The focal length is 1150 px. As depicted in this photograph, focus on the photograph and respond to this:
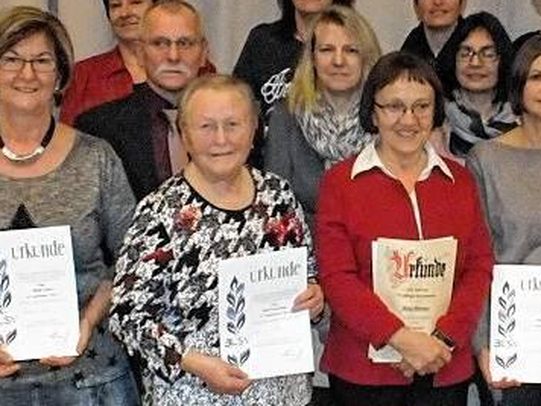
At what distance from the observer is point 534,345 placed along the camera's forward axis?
11.0 ft

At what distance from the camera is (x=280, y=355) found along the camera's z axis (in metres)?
3.06

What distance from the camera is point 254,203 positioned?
305cm

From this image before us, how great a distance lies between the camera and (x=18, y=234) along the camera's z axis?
119 inches

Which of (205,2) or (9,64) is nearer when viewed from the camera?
(9,64)

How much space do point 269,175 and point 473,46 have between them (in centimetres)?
105

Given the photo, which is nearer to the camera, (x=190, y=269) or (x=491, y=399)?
(x=190, y=269)

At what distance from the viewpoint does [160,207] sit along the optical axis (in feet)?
9.80

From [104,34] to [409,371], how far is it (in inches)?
122

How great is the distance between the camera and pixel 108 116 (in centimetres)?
357

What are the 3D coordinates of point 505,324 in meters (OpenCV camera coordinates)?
(0.69, 0.36, 3.36)

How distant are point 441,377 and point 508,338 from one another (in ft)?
0.89

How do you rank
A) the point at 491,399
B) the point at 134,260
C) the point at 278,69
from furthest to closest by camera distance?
1. the point at 278,69
2. the point at 491,399
3. the point at 134,260

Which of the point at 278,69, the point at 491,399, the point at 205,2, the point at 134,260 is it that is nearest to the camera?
the point at 134,260

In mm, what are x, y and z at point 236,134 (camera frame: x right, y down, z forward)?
(-88, -178, 3001)

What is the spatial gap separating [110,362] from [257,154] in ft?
2.97

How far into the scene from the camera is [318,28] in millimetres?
3642

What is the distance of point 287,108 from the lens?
3.66 meters

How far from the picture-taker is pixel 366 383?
325cm

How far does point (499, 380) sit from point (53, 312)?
1.30 m

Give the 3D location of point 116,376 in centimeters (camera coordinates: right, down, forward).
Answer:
(-42, 48, 322)

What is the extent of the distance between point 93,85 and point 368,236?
158cm

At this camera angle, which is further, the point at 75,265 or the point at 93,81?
the point at 93,81
